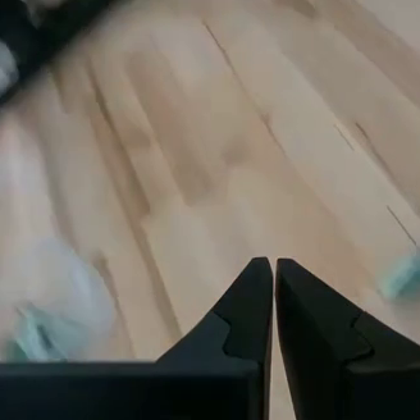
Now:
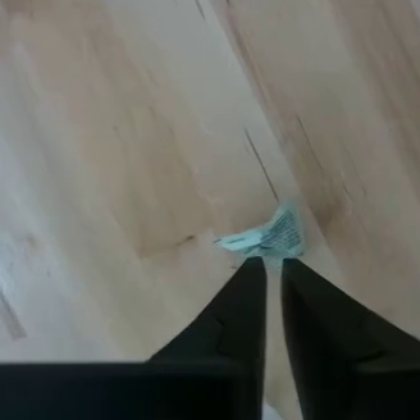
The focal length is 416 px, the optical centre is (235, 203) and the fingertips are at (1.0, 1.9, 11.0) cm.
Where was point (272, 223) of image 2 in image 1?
[416, 267]
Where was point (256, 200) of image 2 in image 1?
[402, 252]
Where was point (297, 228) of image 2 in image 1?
out of view
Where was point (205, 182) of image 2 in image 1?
[360, 246]
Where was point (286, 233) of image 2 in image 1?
out of view
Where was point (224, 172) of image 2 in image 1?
[374, 236]
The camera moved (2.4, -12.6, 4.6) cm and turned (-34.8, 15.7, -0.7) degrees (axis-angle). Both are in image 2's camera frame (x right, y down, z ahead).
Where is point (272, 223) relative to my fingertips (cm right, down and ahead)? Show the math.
Match in image 1: (416, 267)
Lens distortion: small
Without the rotation = (416, 267) rotated by (34.8, -15.7, 0.7) degrees = (300, 5)
Parallax in y = 5 - 223 = -218 px
Pixels from centre = 5 - 203 = -198 px
Depth = (focal length * move down - pixels from centre * move ahead) / parallax = (416 * (-12.6) - (-198) * 4.6) / (-218) = (-5241.6 - (-910.8)) / (-218) = -4330.8 / (-218) = 19.9 cm
Right of the camera = (x - centre x) * depth / focal length = (272 - 235) * 19.9 / 416 = 1.8 cm
Down from the camera = (y - centre y) * depth / focal length = (223 - 203) * 19.9 / 416 = 1.0 cm
Offset = (right, down, depth) - fingertips = (1.8, 1.0, 19.9) - (1.0, 1.9, 11.0) = (0.8, -0.9, 8.9) cm
Between the fingers? no
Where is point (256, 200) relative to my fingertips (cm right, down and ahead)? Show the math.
Match in image 1: (402, 252)
Lens distortion: small
Without the rotation = (402, 252) rotated by (34.8, -15.7, 0.7) degrees = (290, -13)
Parallax in y = -13 - 200 = -213 px
Pixels from centre = -13 - 203 = -216 px
Depth = (focal length * move down - pixels from centre * move ahead) / parallax = (416 * (-12.6) - (-216) * 4.6) / (-213) = (-5241.6 - (-993.6)) / (-213) = -4248 / (-213) = 19.9 cm
Right of the camera = (x - centre x) * depth / focal length = (256 - 235) * 19.9 / 416 = 1.0 cm
Down from the camera = (y - centre y) * depth / focal length = (200 - 203) * 19.9 / 416 = -0.1 cm
Offset = (right, down, depth) - fingertips = (1.0, -0.1, 19.9) - (1.0, 1.9, 11.0) = (0.0, -2.0, 8.9) cm
Between the fingers? no
